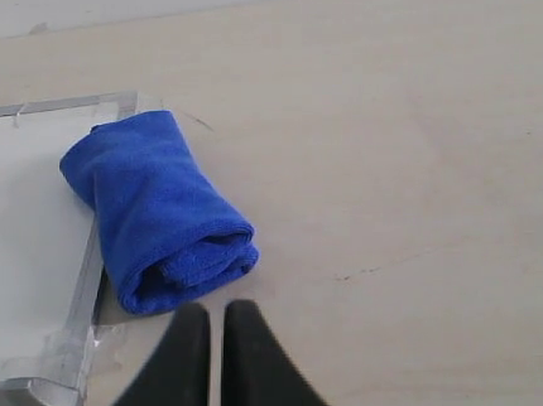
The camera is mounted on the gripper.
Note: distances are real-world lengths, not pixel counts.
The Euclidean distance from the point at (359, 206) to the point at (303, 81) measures 16 cm.
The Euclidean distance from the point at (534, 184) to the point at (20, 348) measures 31 cm.
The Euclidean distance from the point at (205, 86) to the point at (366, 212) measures 21 cm.
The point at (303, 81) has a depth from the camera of 51 cm.
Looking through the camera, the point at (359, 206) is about 39 cm away.
